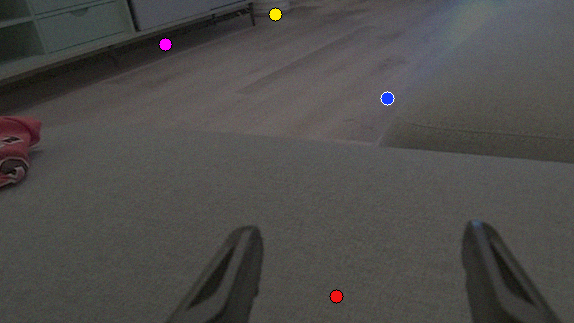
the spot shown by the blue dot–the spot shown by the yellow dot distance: 2.00 meters
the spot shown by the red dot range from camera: 0.25 meters
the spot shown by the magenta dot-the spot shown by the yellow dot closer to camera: The spot shown by the magenta dot
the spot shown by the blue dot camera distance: 1.71 meters
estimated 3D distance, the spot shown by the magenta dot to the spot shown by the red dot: 2.94 meters
